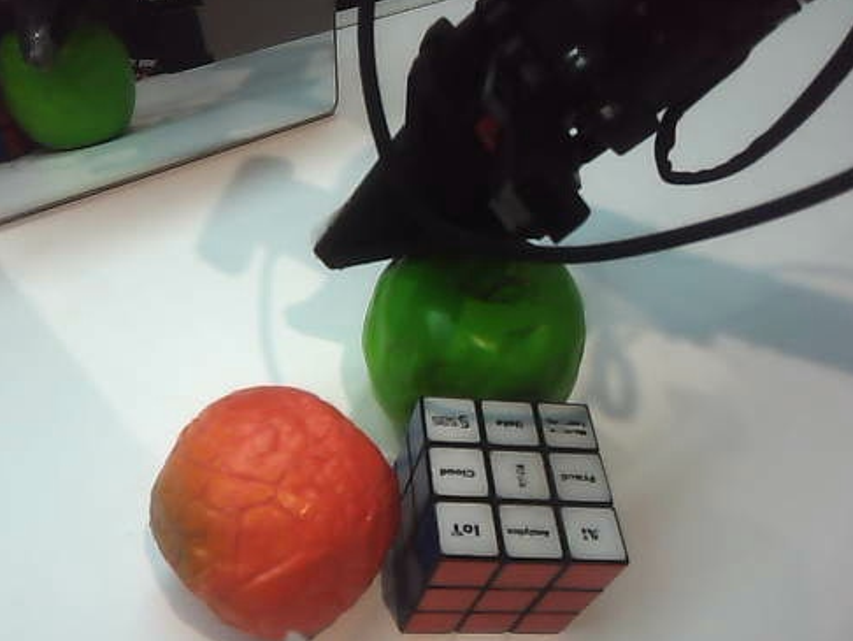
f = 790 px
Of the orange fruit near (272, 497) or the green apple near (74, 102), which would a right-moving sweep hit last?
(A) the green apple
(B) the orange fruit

(B) the orange fruit

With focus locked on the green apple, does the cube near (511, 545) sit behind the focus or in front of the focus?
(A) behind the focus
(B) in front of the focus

(B) in front of the focus

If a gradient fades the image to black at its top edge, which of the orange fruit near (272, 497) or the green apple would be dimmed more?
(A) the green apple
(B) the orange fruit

(A) the green apple

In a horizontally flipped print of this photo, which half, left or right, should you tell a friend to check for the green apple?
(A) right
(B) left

(A) right

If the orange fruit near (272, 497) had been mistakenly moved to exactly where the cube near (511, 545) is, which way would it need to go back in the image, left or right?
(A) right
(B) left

(B) left

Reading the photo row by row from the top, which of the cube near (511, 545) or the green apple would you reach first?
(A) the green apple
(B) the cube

(A) the green apple

